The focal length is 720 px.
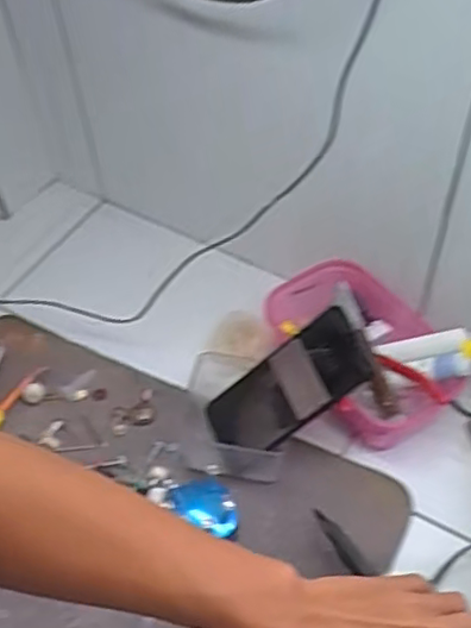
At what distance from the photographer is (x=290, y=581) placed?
410mm

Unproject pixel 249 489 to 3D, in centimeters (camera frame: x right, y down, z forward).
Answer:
(1.2, 15.8, 63.2)

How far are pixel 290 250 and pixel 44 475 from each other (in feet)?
1.34

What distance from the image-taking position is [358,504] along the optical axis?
0.63m

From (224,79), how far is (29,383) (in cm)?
37.9

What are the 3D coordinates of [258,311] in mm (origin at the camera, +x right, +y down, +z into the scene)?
(24, 1, 724)

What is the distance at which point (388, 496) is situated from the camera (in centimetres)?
63.2

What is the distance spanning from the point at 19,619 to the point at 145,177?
2.189 feet

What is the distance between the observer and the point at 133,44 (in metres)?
0.80

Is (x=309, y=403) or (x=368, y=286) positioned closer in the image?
(x=309, y=403)

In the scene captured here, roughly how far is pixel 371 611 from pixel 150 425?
12.93 inches

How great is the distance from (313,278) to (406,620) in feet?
1.26

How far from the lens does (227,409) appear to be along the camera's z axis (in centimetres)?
65.7

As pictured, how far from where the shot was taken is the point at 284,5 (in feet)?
1.89

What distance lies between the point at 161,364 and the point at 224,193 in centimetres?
37.1

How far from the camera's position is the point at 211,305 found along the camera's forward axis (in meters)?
0.71

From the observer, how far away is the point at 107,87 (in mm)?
910

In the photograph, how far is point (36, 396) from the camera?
0.70 m

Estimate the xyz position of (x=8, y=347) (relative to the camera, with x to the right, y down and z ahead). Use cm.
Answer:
(-22.8, 3.9, 75.6)
